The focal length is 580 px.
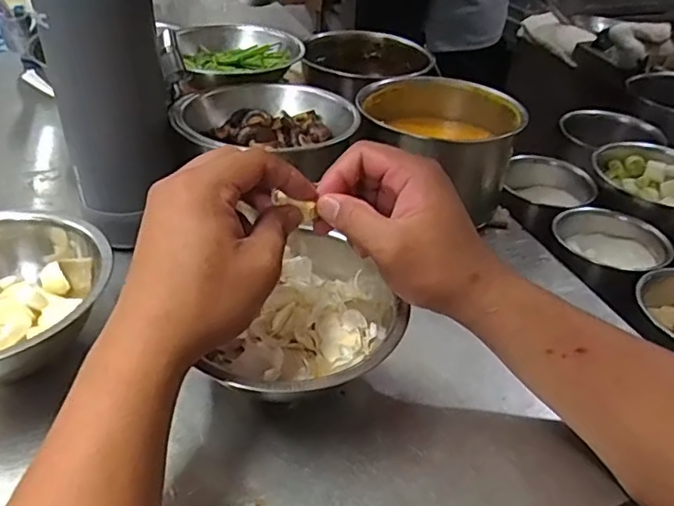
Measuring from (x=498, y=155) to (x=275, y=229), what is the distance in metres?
0.306

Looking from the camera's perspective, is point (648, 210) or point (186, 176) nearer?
point (186, 176)

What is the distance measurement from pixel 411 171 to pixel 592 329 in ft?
0.503

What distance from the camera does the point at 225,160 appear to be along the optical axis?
330 mm

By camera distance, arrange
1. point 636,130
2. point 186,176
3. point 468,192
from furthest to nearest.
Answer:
1. point 636,130
2. point 468,192
3. point 186,176

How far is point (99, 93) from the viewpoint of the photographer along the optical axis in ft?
1.596

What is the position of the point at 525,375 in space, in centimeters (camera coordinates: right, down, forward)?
(12.6, 8.2, 38.3)

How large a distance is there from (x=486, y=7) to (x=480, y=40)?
63 mm

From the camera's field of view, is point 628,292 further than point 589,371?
Yes

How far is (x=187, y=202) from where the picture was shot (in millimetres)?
314

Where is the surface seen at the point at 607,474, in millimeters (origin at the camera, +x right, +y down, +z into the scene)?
(181, 148, 383)

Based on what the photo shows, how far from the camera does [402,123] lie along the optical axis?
0.674 m

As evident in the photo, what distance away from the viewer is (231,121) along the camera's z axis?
1.923 ft

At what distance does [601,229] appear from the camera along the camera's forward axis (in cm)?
63.8

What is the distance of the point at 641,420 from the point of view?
342mm

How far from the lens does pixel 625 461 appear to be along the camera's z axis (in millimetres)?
355

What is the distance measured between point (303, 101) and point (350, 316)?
0.881 feet

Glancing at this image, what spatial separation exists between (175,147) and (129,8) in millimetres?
122

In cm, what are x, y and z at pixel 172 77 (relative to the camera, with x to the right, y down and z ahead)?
(-16.1, -17.1, 56.5)

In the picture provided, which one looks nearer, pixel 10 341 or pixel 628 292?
pixel 10 341

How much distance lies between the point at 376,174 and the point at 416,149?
0.193m

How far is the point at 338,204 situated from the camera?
1.234ft

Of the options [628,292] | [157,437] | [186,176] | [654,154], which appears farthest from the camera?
[654,154]
